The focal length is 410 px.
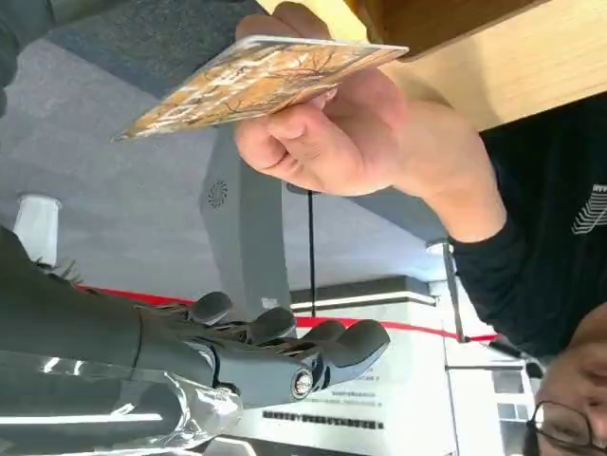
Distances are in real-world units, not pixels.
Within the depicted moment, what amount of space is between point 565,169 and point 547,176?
0.92 inches

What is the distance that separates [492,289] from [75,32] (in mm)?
1387

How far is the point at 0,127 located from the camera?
170.9 centimetres

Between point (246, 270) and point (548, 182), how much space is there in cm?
80.6

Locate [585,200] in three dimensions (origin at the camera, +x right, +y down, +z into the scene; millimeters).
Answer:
(384, -37, 594)

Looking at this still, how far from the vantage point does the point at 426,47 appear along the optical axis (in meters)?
0.188

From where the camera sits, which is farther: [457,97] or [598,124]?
[598,124]

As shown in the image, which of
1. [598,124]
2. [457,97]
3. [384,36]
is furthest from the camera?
[598,124]

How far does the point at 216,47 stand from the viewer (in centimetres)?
137.3

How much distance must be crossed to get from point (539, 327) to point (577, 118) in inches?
11.85

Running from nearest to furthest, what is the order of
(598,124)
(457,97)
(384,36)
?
(384,36)
(457,97)
(598,124)

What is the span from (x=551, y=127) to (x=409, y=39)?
1.759 ft

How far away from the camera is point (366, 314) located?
5536mm

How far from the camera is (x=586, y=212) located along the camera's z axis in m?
0.591

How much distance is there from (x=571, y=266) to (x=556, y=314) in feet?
0.230

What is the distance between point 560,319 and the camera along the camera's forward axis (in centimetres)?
59.6

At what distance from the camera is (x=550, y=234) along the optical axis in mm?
601

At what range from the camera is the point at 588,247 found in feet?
1.924

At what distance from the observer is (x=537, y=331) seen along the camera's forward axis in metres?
0.615

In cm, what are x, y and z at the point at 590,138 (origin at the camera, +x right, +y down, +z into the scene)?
(39.4, -12.4, 60.0)

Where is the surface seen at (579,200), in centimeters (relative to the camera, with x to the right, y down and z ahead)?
(37.8, -3.7, 59.6)
